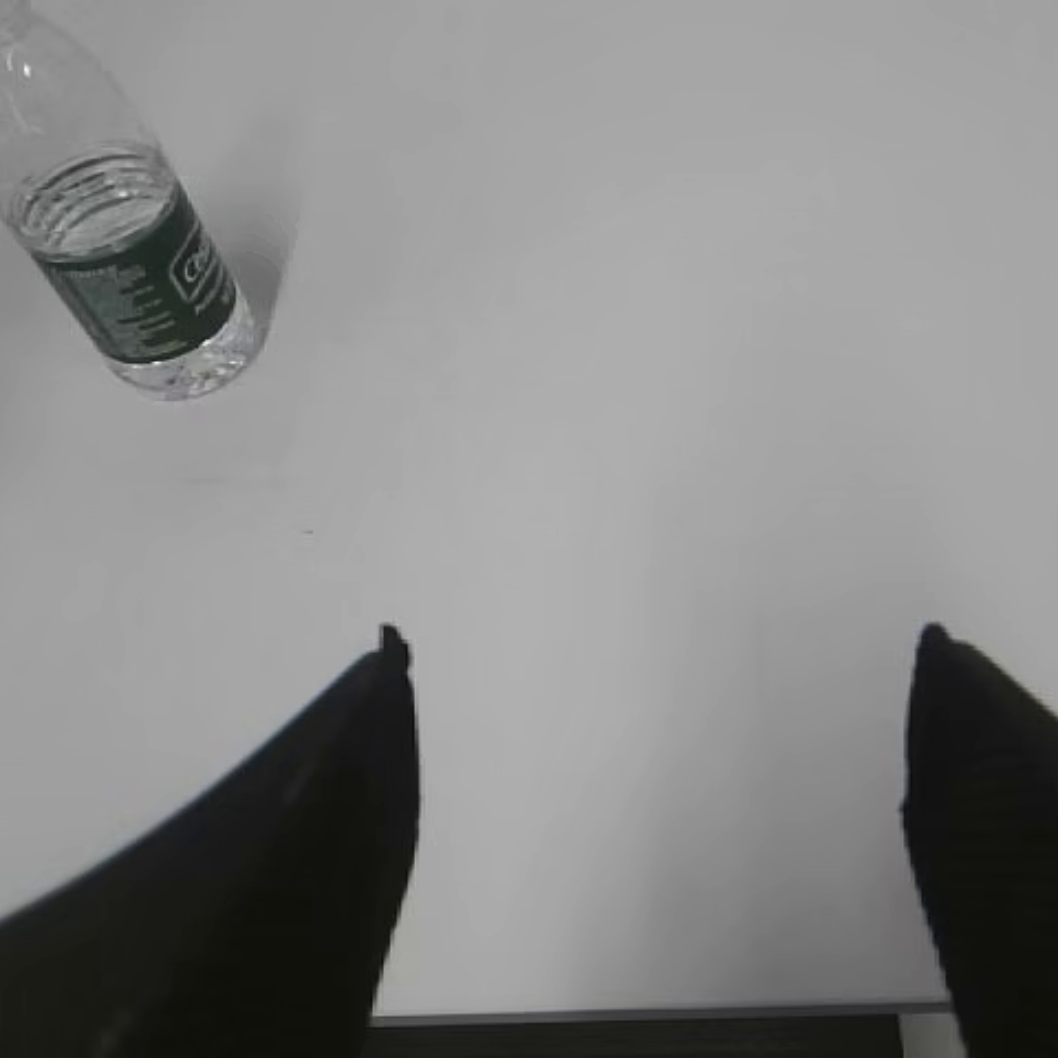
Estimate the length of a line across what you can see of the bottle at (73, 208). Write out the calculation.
Physical size ≈ 5.9 cm
Edge pixels: (25, 248), (156, 143)
Apparent size = √((156 − 25)² + (248 − 143)²) = 168 px
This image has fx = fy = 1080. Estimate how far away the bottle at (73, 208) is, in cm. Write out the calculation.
Distance = focal length × physical size ÷ apparent size = 1080 × 5.9 ÷ 168 = 37.9 cm
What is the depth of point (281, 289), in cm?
50.0
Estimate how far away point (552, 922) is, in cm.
33.1
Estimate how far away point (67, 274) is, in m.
0.396
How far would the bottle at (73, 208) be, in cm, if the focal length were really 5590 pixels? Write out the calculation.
Distance = focal length × physical size ÷ apparent size = 5590 × 5.9 ÷ 168 = 196.3 cm
